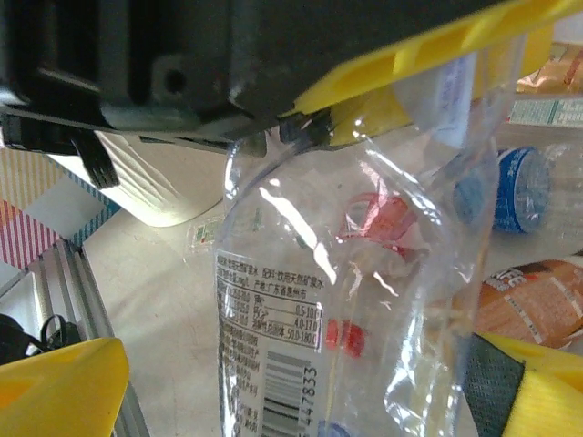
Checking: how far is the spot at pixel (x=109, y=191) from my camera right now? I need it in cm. about 44.1 cm
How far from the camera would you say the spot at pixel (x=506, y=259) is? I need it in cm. about 28.3 cm
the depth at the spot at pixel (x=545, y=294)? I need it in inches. about 8.2 in
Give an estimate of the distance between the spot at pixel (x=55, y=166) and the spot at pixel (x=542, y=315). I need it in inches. about 25.3 in
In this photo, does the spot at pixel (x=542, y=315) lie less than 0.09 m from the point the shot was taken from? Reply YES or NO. NO
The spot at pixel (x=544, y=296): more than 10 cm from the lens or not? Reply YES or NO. YES
